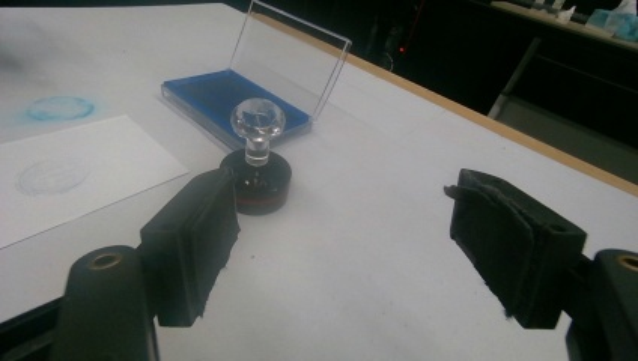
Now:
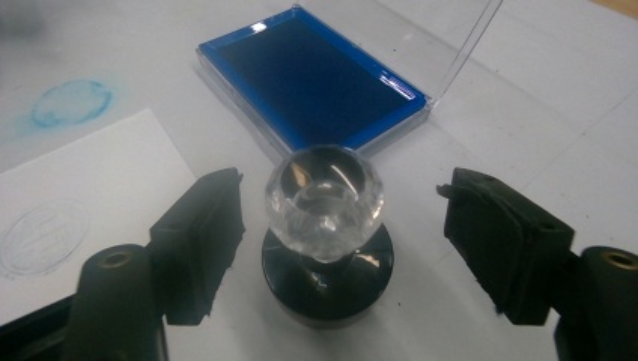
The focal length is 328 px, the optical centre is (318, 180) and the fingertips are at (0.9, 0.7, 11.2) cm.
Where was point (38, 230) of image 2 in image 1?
[49, 172]
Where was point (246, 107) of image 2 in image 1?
[199, 117]
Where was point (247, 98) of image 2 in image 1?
[200, 111]
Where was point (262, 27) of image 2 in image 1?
[206, 77]
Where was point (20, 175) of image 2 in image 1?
[26, 144]
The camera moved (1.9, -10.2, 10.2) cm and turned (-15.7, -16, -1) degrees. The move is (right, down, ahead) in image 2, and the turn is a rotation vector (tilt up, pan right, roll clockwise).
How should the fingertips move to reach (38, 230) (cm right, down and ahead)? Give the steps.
Same point in image 1: (49, 172)
Lens distortion: small
Without the rotation = (49, 172) rotated by (15.7, 16, 1) degrees = (170, 84)
Shift in y = 84 - 230 = -146 px
Pixels from centre = 84 - 180 = -96 px
Depth = (focal length * move down - pixels from centre * move ahead) / shift = (328 * (-10.2) - (-96) * 10.2) / (-146) = (-3345.6 - (-979.2)) / (-146) = -2366.4 / (-146) = 16.2 cm
Right of the camera ~ -14.0 cm
Down from the camera ~ 2.5 cm
From the fingertips = (right, down, depth) - fingertips = (-14.0, 2.5, 16.2) - (0.9, 0.7, 11.2) = (-14.9, 1.8, 5.0) cm
Between the fingers? no
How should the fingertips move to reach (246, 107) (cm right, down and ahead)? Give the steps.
Same point in image 1: (199, 117)
Lens distortion: small
Without the rotation = (199, 117) rotated by (15.7, 16, 1) degrees = (292, 21)
Shift in y = 21 - 107 = -86 px
Pixels from centre = 21 - 180 = -159 px
Depth = (focal length * move down - pixels from centre * move ahead) / shift = (328 * (-10.2) - (-159) * 10.2) / (-86) = (-3345.6 - (-1621.8)) / (-86) = -1723.8 / (-86) = 20.0 cm
Right of the camera = (x - centre x) * depth / focal length = (246 - 318) * 20.0 / 328 = -4.4 cm
Down from the camera = (y - centre y) * depth / focal length = (107 - 180) * 20.0 / 328 = -4.5 cm
From the fingertips = (right, down, depth) - fingertips = (-4.4, -4.5, 20.0) - (0.9, 0.7, 11.2) = (-5.3, -5.2, 8.8) cm
Between the fingers? no
